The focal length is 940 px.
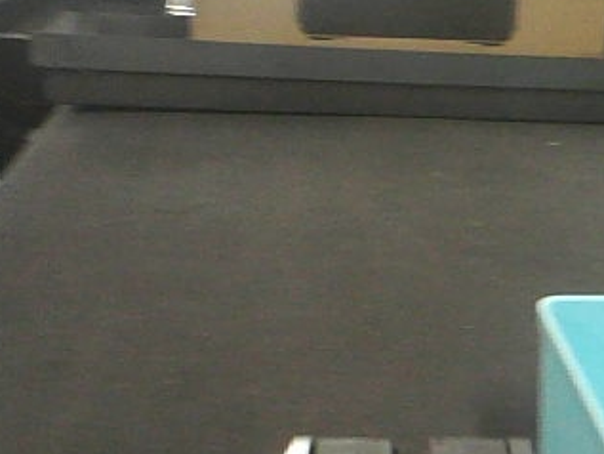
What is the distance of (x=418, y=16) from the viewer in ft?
3.273

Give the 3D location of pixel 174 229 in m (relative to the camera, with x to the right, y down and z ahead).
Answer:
(-0.101, 0.003, 0.761)

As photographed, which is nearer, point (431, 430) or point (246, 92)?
point (431, 430)

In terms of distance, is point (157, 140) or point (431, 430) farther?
point (157, 140)

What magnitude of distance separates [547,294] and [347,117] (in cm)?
38.9

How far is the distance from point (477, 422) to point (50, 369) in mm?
259

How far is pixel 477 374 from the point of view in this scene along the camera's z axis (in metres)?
0.583

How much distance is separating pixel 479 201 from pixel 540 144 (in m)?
0.170

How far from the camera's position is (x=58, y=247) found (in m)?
0.738

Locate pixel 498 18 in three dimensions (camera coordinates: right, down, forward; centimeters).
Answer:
(21.0, -22.4, 100.3)

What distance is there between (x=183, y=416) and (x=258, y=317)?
0.369 feet

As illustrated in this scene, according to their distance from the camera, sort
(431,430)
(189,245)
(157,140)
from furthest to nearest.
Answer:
(157,140)
(189,245)
(431,430)

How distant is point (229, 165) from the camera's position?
88.0cm

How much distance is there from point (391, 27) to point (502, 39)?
12.2 cm

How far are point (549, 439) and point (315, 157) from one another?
482 millimetres

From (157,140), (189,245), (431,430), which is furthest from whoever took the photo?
(157,140)

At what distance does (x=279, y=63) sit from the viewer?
3.195 feet

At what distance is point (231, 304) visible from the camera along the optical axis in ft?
2.160

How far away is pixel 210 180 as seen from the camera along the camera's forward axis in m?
0.853

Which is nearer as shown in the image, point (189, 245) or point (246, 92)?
point (189, 245)

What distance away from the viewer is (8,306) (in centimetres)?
66.1

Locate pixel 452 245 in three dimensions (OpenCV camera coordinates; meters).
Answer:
(0.119, 0.015, 0.745)

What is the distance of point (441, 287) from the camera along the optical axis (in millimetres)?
683
